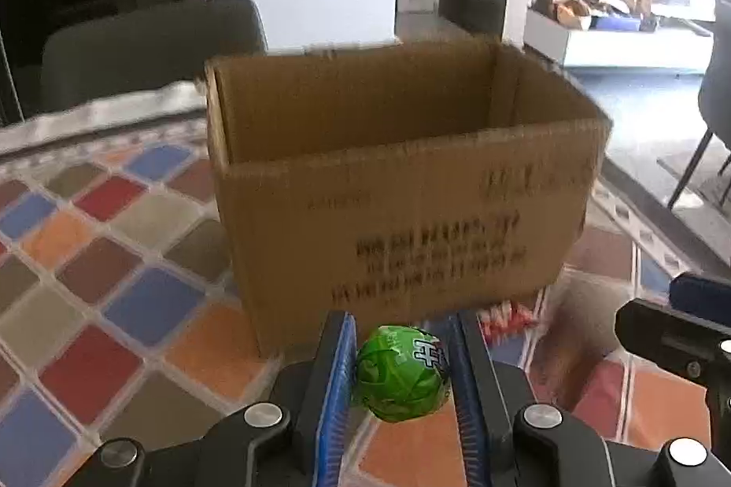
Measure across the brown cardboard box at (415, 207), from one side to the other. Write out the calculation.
Real size ≈ 20.0 cm
Opposite edges: (402, 45), (424, 317)
Size in pixels = √((424 − 402)² + (317 − 45)²) = 273 px
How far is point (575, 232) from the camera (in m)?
0.325
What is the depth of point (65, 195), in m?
0.429
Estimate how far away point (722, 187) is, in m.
1.820
